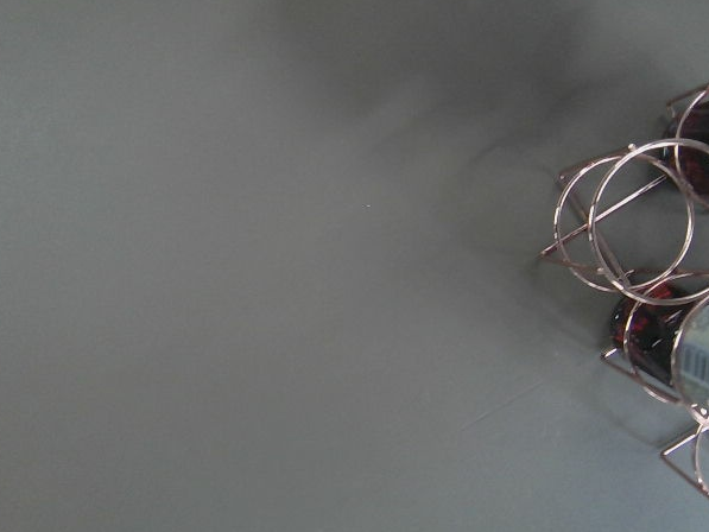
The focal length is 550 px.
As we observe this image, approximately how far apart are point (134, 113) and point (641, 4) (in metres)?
0.365

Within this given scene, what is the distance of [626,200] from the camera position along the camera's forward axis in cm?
39.3

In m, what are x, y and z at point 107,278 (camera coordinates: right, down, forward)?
(-0.189, 0.010, 0.426)

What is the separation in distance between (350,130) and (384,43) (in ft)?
0.209

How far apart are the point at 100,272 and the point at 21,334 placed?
0.083 m

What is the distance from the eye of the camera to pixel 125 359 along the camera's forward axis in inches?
17.07

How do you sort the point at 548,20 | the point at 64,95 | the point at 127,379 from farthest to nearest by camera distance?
the point at 127,379 → the point at 64,95 → the point at 548,20

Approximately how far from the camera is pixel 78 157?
1.361 feet

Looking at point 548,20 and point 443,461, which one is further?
point 443,461

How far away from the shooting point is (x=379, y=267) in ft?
1.350

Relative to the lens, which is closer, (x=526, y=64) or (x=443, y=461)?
(x=526, y=64)

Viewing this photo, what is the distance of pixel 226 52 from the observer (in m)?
0.398

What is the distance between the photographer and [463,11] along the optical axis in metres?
0.383

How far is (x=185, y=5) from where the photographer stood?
0.395m

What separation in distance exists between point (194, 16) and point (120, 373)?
0.274 meters

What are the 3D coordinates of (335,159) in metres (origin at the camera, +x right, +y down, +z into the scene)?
(-0.014, -0.077, 0.403)

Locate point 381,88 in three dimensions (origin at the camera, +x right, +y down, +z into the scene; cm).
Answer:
(1.9, -12.6, 39.4)

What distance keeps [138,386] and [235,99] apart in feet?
0.767

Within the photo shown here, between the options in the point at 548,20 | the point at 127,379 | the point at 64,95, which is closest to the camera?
the point at 548,20

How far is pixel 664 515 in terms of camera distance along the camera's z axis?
422 mm

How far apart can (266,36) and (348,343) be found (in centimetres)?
23.1

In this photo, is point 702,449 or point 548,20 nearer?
point 548,20

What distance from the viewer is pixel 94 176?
41.6 centimetres
